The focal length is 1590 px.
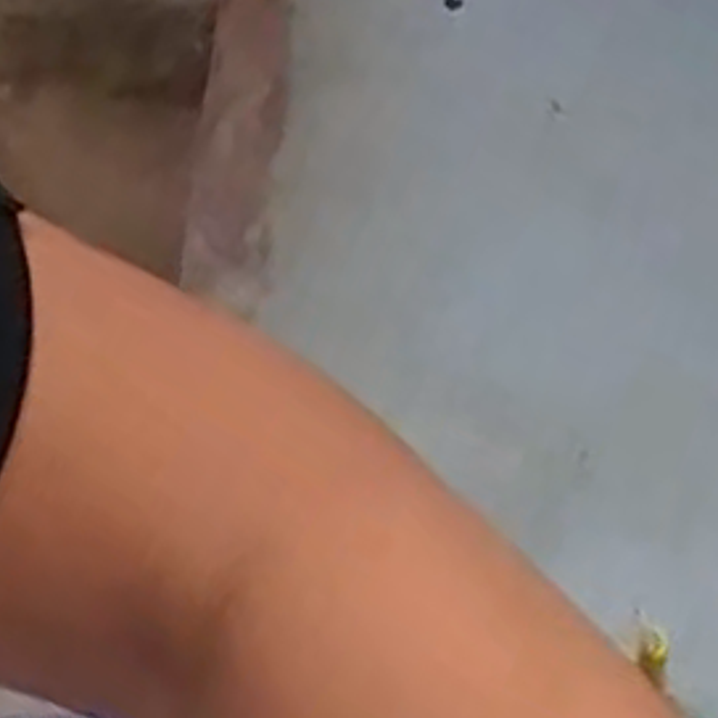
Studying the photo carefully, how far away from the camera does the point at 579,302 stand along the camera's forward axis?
75.8 cm

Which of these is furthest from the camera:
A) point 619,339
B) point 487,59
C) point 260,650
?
point 487,59

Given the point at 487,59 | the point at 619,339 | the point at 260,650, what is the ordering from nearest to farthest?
the point at 260,650, the point at 619,339, the point at 487,59

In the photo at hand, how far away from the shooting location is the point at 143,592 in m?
0.269

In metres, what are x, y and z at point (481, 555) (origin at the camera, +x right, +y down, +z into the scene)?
(0.022, 0.035, 0.279)

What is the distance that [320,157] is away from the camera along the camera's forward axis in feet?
2.633

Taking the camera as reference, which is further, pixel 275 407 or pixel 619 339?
pixel 619 339

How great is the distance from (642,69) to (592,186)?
8.1cm

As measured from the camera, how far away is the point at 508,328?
75.2cm

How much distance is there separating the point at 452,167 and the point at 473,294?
7.4cm

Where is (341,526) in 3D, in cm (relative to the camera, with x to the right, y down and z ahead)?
(-0.3, 2.9, 27.7)

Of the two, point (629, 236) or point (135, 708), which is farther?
point (629, 236)

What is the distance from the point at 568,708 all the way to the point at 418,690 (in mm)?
26

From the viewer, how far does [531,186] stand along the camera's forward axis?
2.578ft

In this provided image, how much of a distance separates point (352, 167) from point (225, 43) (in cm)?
8.7

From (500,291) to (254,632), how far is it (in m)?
0.509

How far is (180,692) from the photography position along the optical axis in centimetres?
27.7

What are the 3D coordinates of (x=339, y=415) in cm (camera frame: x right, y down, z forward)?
(-0.4, 1.1, 29.5)

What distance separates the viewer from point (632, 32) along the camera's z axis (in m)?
0.840

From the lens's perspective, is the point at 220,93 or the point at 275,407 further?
the point at 220,93

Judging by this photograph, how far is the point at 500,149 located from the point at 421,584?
0.546m

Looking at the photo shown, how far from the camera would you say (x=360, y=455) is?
11.43 inches

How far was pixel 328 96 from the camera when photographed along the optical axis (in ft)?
2.664
